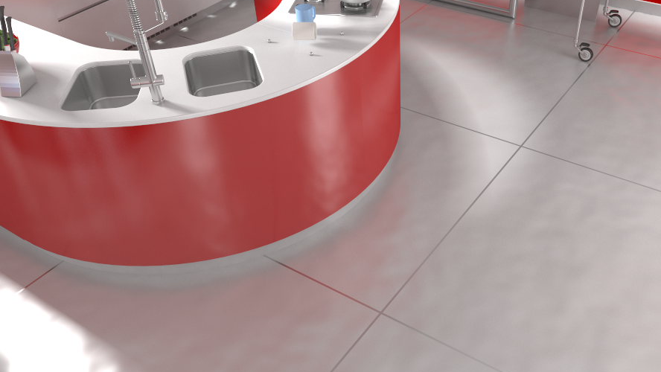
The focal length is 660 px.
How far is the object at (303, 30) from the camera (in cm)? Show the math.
Endpoints: (292, 31), (316, 31)
True span ~ 11.2 cm
Apparent span = 316 - 292 = 24 px
Depth = focal length * true span / apparent span = 660 * 11.2 / 24 = 308.0 cm
